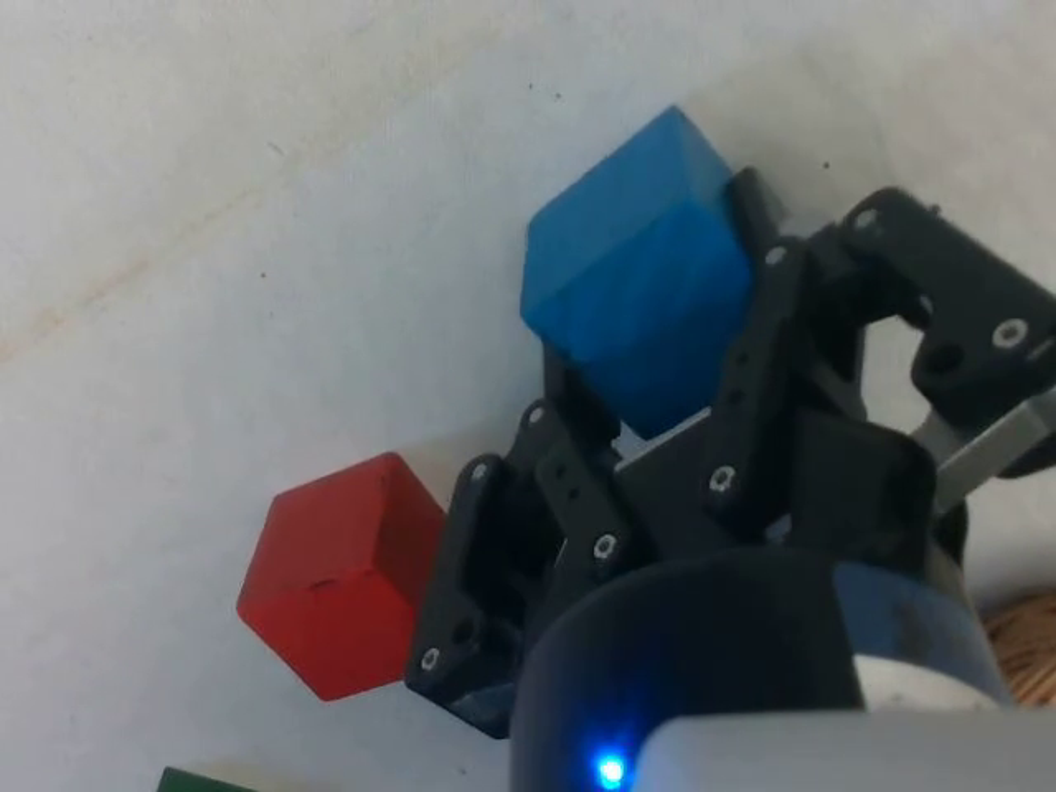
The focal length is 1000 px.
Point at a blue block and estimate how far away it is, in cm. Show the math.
Position in the image: (636, 287)
Endpoints: (564, 355), (729, 223)
Size in pixels = sqrt((729 - 564)^2 + (355 - 223)^2) = 211 px
True size: about 4.9 cm
Distance from the camera = focal length * true size / size in pixels = 1000 * 4.9 / 211 = 23.2 cm
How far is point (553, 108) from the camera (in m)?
0.248
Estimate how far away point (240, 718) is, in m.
0.412
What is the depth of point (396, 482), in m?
0.313
